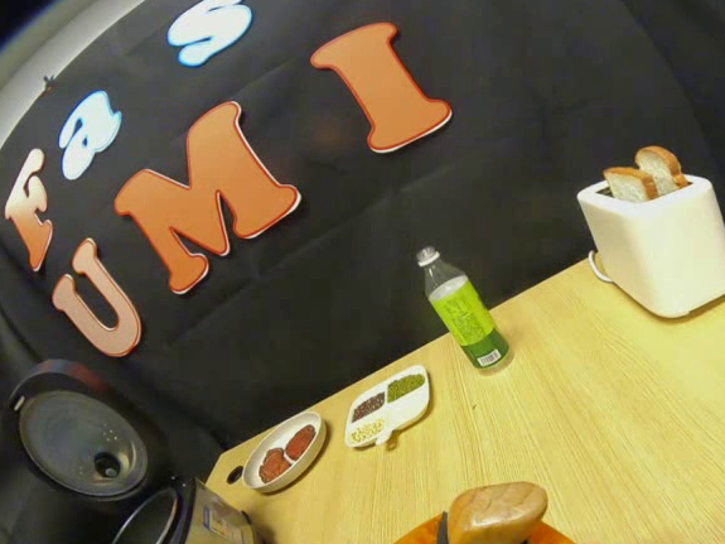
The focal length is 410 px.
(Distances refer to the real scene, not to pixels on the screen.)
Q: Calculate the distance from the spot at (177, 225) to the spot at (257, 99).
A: Around 329 mm, point to point.
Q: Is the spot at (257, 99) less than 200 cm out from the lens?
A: Yes.
